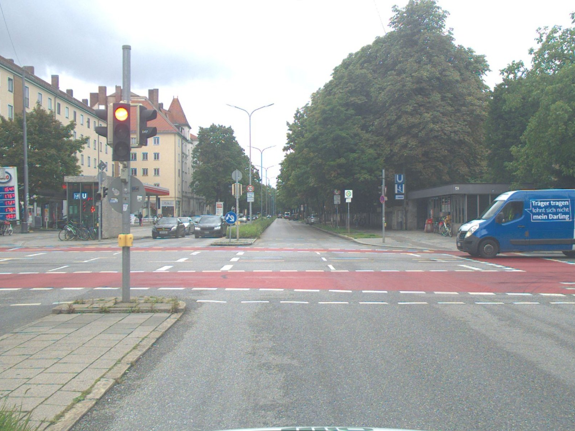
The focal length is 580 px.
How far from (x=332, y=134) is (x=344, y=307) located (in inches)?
1473

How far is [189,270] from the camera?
53.1 ft

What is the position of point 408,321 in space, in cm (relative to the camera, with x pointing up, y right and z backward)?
(-147, 176, -840)

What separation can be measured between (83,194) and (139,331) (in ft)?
104

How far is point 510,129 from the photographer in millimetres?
38471

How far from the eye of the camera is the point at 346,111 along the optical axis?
48.2m

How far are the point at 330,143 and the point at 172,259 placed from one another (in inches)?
1097

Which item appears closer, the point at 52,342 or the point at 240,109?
the point at 52,342

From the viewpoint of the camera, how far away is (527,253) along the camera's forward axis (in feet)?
77.2

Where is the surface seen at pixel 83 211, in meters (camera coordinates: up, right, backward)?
(0.27, -12.86, -36.75)

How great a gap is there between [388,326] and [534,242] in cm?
1478

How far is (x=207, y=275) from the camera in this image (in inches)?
570

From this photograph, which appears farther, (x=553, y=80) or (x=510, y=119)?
(x=510, y=119)

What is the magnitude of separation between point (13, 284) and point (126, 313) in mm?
6066

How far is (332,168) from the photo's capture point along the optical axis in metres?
47.2

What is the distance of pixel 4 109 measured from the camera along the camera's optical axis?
61.5m

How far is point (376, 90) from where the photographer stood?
4966 cm

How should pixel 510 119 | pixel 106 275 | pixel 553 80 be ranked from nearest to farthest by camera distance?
pixel 106 275, pixel 553 80, pixel 510 119

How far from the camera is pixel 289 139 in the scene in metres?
72.4

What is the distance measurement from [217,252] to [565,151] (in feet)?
60.7

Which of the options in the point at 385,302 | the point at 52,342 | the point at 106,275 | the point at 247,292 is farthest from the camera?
the point at 106,275

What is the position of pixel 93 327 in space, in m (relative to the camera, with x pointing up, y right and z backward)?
(-1.40, -2.53, -7.65)

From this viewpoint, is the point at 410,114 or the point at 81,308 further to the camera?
the point at 410,114
